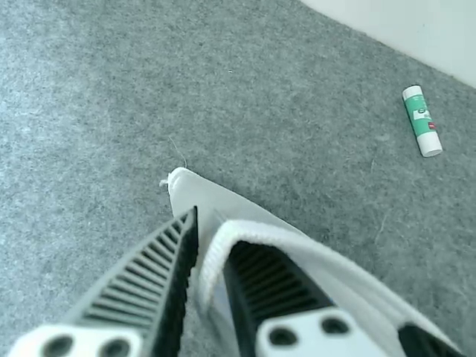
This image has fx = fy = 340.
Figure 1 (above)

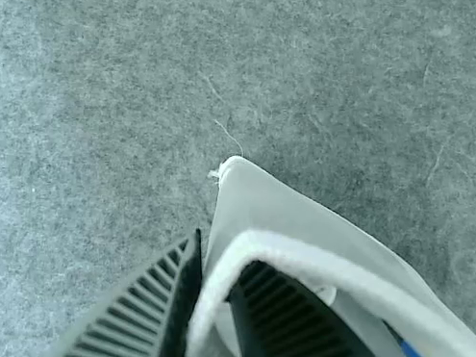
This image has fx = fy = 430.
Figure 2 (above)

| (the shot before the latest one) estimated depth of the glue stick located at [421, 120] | 40.2 cm |
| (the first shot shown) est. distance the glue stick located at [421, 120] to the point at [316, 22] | 19.1 cm |
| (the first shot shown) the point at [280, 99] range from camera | 39.7 cm |
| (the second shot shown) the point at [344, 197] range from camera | 31.5 cm |
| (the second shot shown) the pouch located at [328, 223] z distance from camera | 29.1 cm |
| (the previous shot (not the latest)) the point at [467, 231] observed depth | 37.3 cm |
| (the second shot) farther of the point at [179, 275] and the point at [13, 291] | The point at [13, 291] |
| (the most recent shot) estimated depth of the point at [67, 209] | 29.5 cm |
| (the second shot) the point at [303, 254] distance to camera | 11.8 cm |
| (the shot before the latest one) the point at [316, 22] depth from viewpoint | 46.0 cm |
